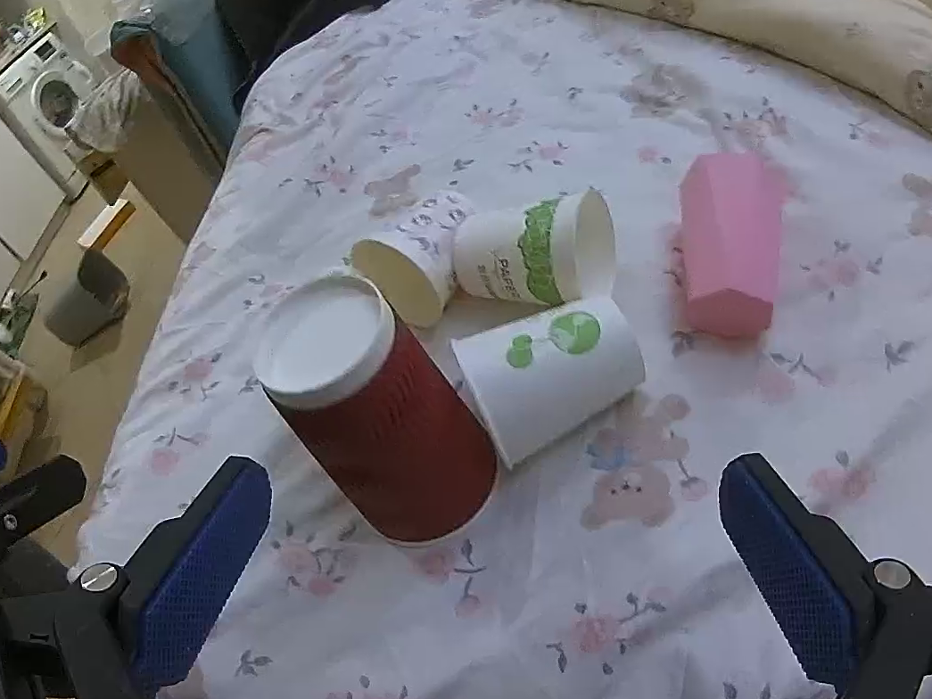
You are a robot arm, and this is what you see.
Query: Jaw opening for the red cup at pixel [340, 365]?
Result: roughly 6.1 centimeters
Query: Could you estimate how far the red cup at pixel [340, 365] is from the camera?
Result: roughly 18.6 centimeters
